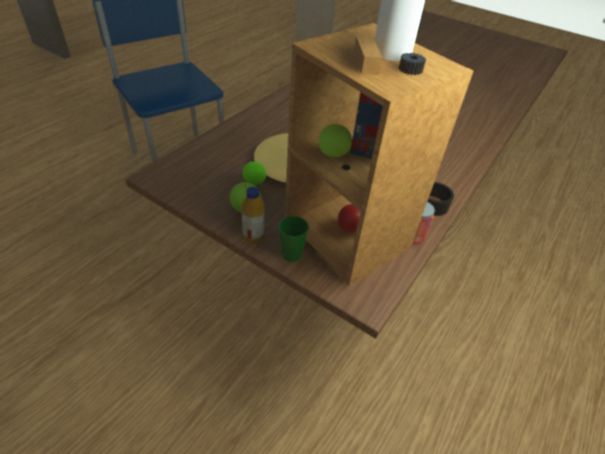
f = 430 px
the cup at <293, 243> observed depth (mm) = 992
pixel <241, 194> observed depth (mm) = 1111
the ball at <254, 173> observed depth (mm) = 1201
